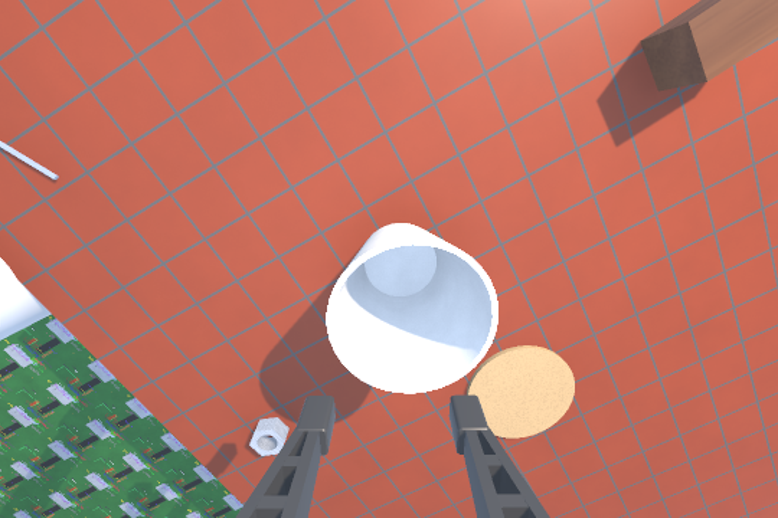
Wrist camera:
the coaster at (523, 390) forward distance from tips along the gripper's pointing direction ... 5.3 inches
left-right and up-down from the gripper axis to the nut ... 4.1 inches left, 5.7 inches down
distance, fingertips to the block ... 10.0 inches
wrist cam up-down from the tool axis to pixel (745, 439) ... 6.7 inches down
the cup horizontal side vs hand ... right
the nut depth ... 11.5 inches
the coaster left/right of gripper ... right
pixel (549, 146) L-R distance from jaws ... 4.2 inches right
